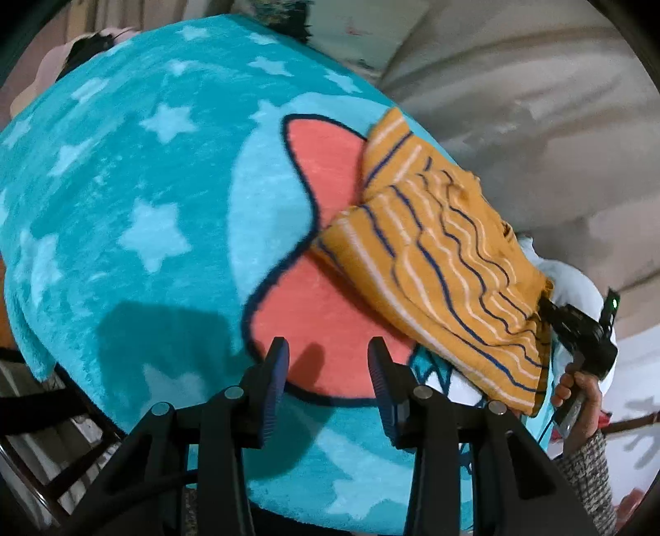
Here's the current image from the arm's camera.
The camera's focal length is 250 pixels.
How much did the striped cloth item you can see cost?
I can't tell its price from the photo.
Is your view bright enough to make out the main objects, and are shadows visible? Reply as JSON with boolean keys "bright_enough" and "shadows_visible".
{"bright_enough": true, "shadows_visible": true}
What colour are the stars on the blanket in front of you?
Light blue
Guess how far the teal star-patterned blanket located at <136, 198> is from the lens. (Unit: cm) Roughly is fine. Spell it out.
fourteen centimetres
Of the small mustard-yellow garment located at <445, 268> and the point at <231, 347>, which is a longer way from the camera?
the small mustard-yellow garment located at <445, 268>
